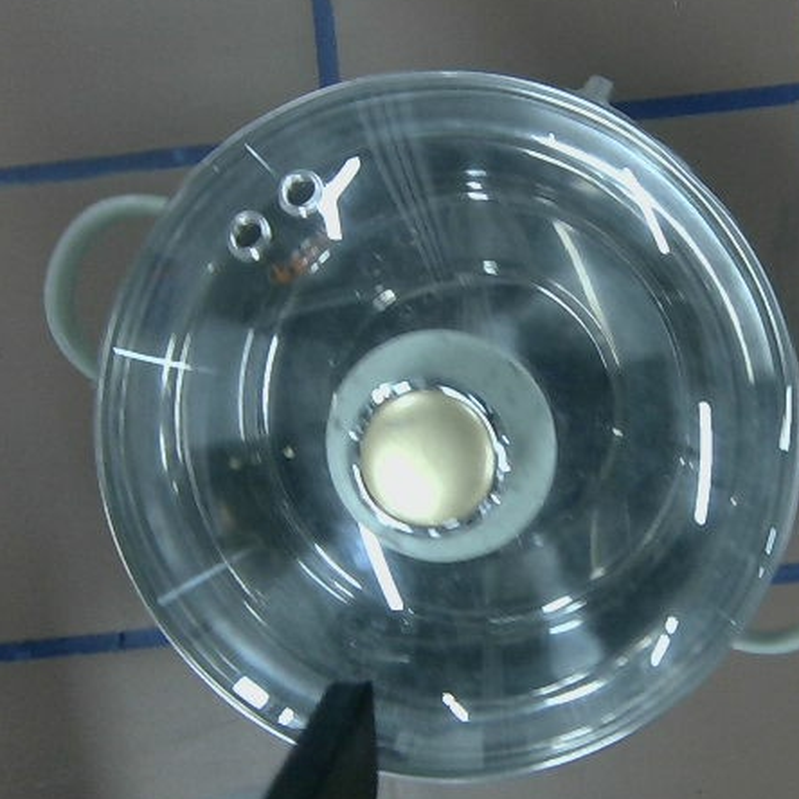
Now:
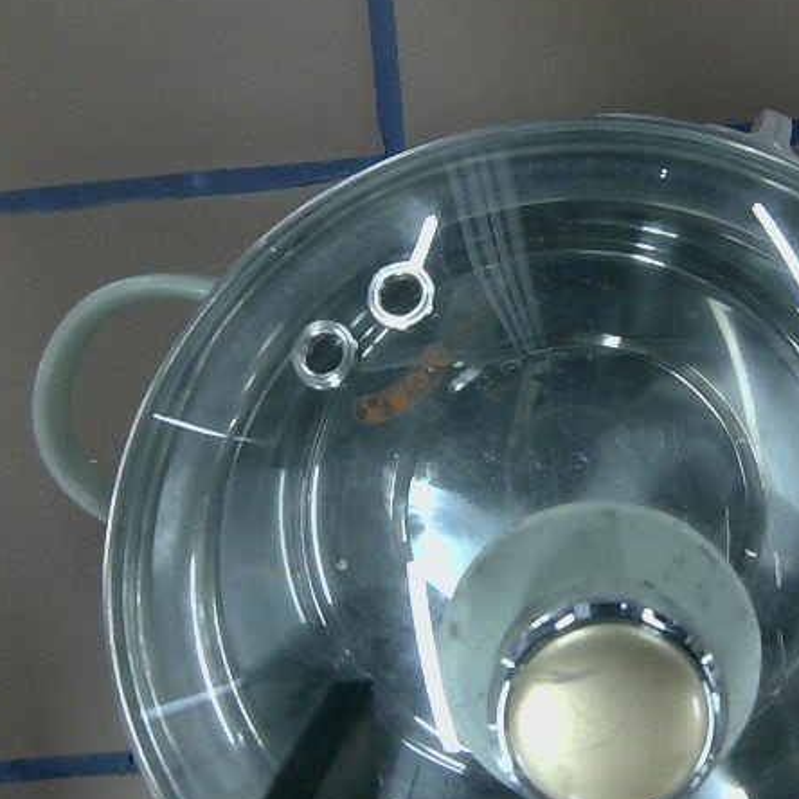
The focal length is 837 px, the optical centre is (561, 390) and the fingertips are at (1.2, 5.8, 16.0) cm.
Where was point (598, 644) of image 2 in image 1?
[420, 404]
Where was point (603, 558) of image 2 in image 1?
[436, 363]
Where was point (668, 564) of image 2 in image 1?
[486, 373]
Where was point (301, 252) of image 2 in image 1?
[236, 171]
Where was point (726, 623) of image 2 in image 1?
[528, 417]
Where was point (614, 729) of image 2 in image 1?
[429, 460]
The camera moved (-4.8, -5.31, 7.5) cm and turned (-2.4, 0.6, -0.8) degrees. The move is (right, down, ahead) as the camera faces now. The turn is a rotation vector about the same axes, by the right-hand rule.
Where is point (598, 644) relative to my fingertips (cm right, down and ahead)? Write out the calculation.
Same point in image 1: (420, 404)
Lens distortion: small
Corrected for the turn = (420, 404) rotated by (2.4, -0.6, 0.8) degrees = (411, 367)
Disparity in y = 367 − 644 = -277 px
Pixels from centre = 367 − 390 = -23 px
Depth = (focal length × move down − pixels from centre × move ahead) ÷ disparity = (837 × (-5.31) − (-23) × 7.5) ÷ (-277) = (-4444.47 − (-172.5)) ÷ (-277) = -4271.97 ÷ (-277) = 15.4 cm
Right of the camera = (x − centre x) × depth ÷ focal length = (598 − 561) × 15.4 ÷ 837 = 0.7 cm
Down from the camera = (y − centre y) × depth ÷ focal length = (644 − 390) × 15.4 ÷ 837 = 4.7 cm
Offset = (right, down, depth) − fingertips = (0.7, 4.7, 15.4) − (1.2, 5.8, 16.0) = (-0.5, -1.1, -0.6) cm
Would the fingertips close on that exact spot? maybe
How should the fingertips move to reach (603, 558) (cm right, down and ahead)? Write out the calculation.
Same point in image 1: (436, 363)
Lens distortion: small
Corrected for the turn = (436, 363) rotated by (2.4, -0.6, 0.8) degrees = (427, 326)
Disparity in y = 326 − 558 = -232 px
Pixels from centre = 326 − 390 = -64 px
Depth = (focal length × move down − pixels from centre × move ahead) ÷ disparity = (837 × (-5.31) − (-64) × 7.5) ÷ (-232) = (-4444.47 − (-480)) ÷ (-232) = -3964.47 ÷ (-232) = 17.1 cm
Right of the camera = (x − centre x) × depth ÷ focal length = (603 − 561) × 17.1 ÷ 837 = 0.9 cm
Down from the camera = (y − centre y) × depth ÷ focal length = (558 − 390) × 17.1 ÷ 837 = 3.4 cm
Offset = (right, down, depth) − fingertips = (0.9, 3.4, 17.1) − (1.2, 5.8, 16.0) = (-0.3, -2.4, 1.1) cm
Would the fingertips close on that exact spot? no
